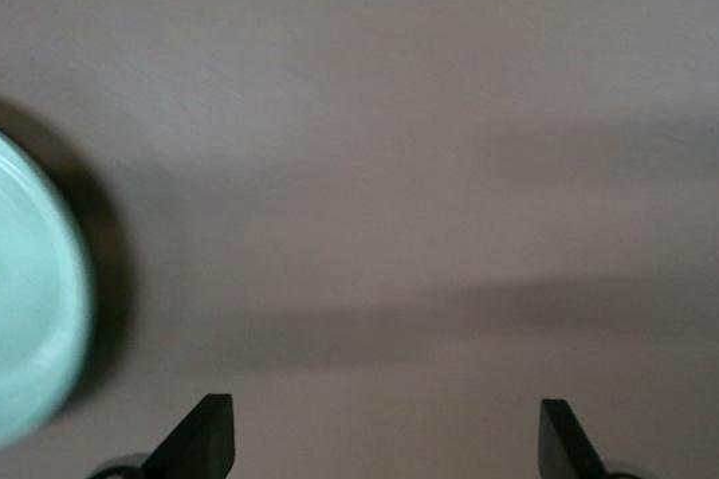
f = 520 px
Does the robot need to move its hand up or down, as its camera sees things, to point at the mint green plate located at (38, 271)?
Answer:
up
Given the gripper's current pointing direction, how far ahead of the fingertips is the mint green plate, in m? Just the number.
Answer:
0.12
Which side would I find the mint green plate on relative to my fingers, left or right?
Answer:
left
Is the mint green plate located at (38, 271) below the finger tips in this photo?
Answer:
no
